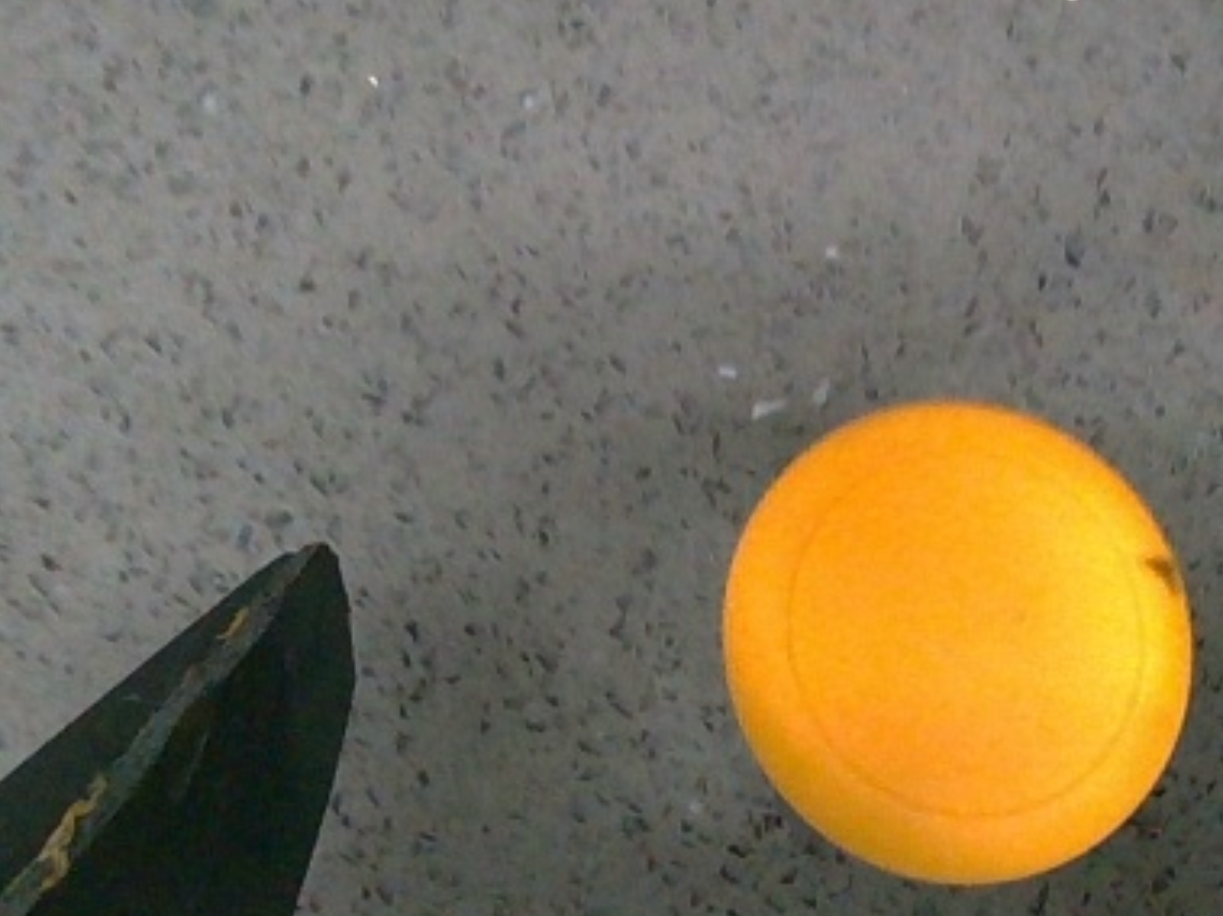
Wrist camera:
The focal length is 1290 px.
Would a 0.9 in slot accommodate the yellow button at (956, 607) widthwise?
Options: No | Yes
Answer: No
